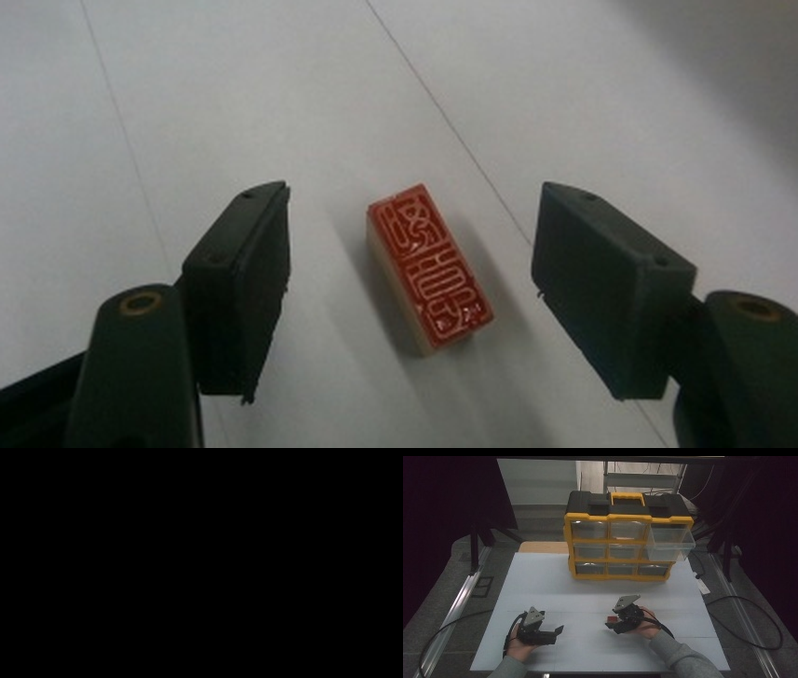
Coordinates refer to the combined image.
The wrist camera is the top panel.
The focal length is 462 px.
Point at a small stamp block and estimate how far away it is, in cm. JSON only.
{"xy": [428, 267], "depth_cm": 10.4}
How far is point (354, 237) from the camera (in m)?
0.131
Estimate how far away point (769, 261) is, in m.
0.128
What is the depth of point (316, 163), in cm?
14.0
